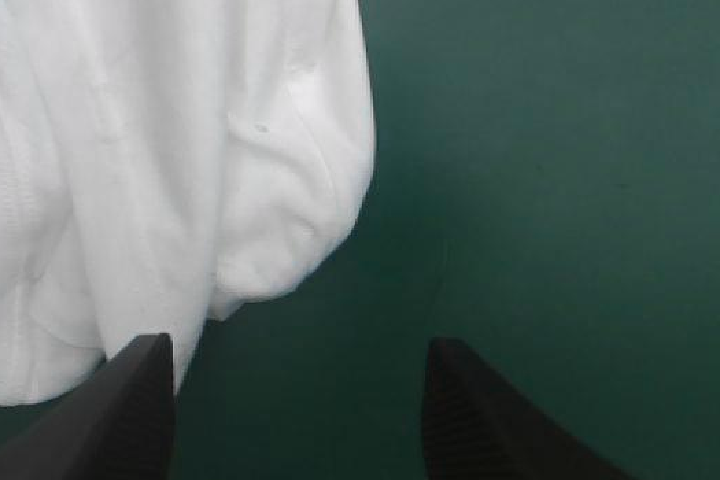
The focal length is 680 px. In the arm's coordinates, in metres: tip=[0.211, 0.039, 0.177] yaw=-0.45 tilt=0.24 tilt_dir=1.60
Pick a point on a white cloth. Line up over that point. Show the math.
White cloth: at (114, 128)
Going straight down, the gripper lands at: (326, 266)
Gap right in the image ≈ -0.067 m
Gap up in the image ≈ 0.041 m
Image right, in the arm's axes = (cos(yaw), sin(yaw)) = (cos(-0.45), sin(-0.45)) = (0.900, -0.435)
Image up, in the arm's axes = (-sin(yaw), cos(yaw)) = (0.435, 0.900)
Move = gap right × image right + gap up × image up = -0.067 × (0.900, -0.435) + 0.041 × (0.435, 0.900) = (-0.042, 0.066) m
Goal = tip + move = (0.211, 0.039) + (-0.042, 0.066) = (0.169, 0.105) m
Length of the move = √((-0.042)² + 0.066²) = 0.078 m
Lined up already (within 0.02 m)? 0.078 ≥ 0.02, so no
